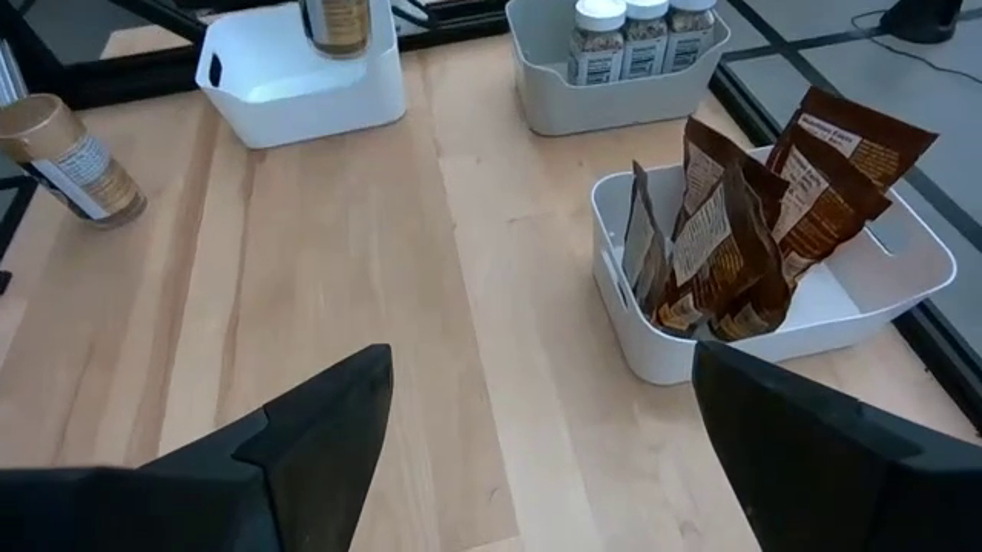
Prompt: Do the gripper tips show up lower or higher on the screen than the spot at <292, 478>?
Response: higher

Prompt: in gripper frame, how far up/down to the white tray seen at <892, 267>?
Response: down: 5.3cm

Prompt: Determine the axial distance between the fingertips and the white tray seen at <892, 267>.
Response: roughly 21.7cm

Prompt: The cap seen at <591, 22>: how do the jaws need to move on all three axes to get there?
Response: right: 7.5cm, up: 11.5cm, forward: 39.2cm

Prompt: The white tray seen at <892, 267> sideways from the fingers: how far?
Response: right: 25.7cm

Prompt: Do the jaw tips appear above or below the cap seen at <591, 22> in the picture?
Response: below

